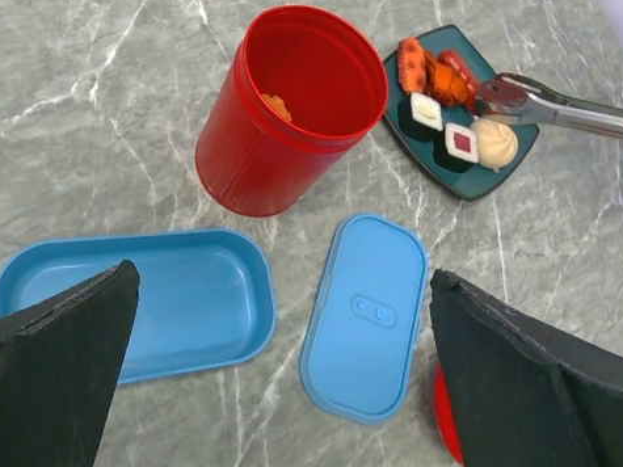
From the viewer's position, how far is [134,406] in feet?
1.23

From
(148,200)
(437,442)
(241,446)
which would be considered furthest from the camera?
(437,442)

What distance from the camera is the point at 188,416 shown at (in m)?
0.39

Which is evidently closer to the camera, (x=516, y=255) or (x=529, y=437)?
(x=529, y=437)

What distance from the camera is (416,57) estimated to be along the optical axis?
55.2cm

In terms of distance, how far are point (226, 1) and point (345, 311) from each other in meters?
0.33

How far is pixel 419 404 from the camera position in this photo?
46.6cm

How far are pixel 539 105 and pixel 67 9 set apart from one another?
46.5 cm

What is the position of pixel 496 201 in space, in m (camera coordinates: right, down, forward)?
(0.208, -0.036, 0.581)

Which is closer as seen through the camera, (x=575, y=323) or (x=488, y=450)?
(x=488, y=450)

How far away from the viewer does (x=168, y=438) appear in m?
0.38

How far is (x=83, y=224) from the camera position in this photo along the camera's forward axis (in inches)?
15.67

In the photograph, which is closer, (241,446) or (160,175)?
(241,446)

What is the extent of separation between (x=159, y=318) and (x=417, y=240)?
25.6cm

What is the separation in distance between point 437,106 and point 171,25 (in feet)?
0.92

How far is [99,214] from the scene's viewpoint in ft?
1.33

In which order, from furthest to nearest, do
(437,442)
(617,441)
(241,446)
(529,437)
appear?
(437,442) → (241,446) → (529,437) → (617,441)

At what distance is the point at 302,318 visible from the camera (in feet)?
1.47

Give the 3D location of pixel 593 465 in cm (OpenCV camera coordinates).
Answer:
(3.7, 3.0, 6.8)

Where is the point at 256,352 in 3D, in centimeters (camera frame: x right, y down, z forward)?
(-4.1, 8.8, 38.2)

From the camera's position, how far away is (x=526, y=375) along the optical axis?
0.286 ft

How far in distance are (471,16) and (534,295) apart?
370 mm

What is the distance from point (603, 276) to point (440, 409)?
324 millimetres
